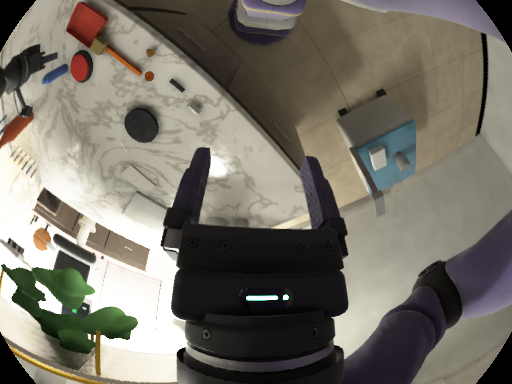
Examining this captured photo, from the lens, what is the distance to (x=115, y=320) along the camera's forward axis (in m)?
1.103

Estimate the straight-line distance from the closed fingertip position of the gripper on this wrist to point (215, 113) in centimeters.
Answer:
49.3

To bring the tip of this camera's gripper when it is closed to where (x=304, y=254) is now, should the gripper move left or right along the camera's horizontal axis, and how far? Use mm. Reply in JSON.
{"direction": "right", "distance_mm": 18}

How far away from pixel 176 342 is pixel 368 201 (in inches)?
213.81

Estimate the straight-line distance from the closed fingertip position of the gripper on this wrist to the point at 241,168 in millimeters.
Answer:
621

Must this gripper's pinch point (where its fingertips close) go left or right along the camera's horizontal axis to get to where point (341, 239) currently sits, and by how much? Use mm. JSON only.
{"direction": "right", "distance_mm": 44}

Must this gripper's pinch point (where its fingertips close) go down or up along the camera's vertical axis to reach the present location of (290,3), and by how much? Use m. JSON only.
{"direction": "up", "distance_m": 0.387}

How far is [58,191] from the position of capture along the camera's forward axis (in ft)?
2.752

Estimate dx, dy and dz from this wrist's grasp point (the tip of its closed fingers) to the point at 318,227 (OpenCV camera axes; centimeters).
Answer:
(3.5, 4.5, -3.2)

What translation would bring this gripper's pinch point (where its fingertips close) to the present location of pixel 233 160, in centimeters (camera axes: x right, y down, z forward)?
(-9.3, -10.4, 57.7)

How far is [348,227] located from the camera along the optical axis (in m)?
2.363

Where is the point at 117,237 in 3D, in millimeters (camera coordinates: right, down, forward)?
(-2732, 897, 2635)

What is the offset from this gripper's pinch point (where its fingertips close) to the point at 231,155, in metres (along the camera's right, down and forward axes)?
(-0.099, -0.121, 0.556)

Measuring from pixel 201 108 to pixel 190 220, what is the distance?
54.0 centimetres

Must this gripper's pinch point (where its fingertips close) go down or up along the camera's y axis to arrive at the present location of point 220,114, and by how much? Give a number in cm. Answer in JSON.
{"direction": "up", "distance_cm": 23.5}

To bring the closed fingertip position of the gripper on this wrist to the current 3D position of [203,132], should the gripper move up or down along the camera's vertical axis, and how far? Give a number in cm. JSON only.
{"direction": "up", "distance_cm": 19.2}

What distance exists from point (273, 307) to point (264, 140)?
0.624m

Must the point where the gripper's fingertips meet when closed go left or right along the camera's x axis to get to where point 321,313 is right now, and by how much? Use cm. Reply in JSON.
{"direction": "right", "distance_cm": 2.2}

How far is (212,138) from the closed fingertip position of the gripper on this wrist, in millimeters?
544

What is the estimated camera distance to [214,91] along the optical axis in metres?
0.476
